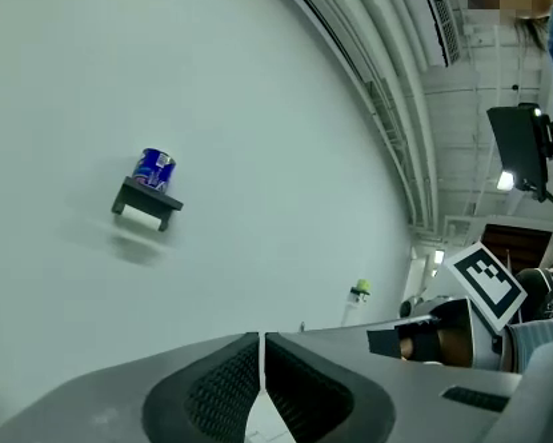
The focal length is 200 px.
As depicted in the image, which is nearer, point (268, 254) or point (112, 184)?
point (112, 184)

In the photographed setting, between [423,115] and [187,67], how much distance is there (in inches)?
71.32

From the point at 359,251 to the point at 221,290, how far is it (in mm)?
1371

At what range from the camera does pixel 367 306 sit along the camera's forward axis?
212.0 centimetres

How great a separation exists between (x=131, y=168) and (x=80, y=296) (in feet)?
1.31

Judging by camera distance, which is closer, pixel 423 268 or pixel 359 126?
pixel 359 126

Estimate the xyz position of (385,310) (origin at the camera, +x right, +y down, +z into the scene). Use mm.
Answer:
(1829, 1435, 2960)

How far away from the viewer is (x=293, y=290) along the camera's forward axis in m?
1.07

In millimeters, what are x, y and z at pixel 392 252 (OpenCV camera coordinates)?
(1708, 441, 2749)

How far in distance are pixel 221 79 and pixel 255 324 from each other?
1.07 m

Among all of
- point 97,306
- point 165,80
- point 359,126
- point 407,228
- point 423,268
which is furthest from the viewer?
point 423,268

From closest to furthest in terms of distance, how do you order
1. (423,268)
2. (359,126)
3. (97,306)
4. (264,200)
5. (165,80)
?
(97,306) → (165,80) → (264,200) → (359,126) → (423,268)

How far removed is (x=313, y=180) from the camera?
1142 mm

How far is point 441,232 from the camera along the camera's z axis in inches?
139.59

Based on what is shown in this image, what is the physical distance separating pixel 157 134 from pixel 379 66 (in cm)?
165.0

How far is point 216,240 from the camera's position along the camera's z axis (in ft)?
2.35

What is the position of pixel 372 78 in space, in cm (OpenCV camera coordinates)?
(78.9, -116.4, 139.1)

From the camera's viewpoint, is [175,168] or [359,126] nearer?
[175,168]

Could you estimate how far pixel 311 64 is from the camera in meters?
1.10

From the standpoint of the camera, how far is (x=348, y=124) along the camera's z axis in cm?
146.9

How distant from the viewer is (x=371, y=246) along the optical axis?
1.97 meters

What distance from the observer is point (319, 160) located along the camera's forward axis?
117.6cm

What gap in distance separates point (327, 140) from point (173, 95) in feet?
3.09
